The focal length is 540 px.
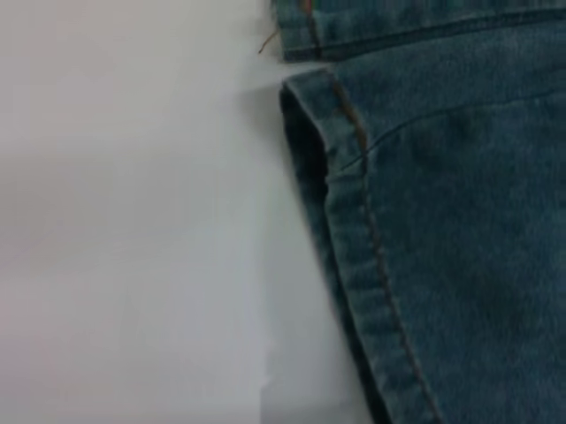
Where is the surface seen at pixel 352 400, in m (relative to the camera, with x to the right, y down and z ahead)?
(0.030, 0.076, 0.220)

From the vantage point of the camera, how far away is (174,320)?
0.23 m

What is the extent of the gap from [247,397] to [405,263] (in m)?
0.09

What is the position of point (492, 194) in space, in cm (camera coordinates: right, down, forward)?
(8.8, -0.8, 22.3)

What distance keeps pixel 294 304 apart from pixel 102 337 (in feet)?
0.27

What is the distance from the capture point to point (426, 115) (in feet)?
0.73

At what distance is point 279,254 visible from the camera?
0.764ft

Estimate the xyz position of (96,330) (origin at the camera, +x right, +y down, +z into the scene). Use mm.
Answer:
(-77, 50, 232)

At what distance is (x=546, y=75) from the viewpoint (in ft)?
0.72

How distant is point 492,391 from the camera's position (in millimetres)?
210

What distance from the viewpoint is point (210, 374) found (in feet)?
0.74

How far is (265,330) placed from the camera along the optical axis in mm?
227

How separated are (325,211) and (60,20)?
0.16 m

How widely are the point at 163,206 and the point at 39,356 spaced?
0.270 ft

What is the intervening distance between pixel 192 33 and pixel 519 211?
165 millimetres

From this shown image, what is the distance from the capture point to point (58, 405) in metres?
0.23

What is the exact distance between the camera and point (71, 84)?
254 millimetres

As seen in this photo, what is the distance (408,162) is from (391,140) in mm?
12
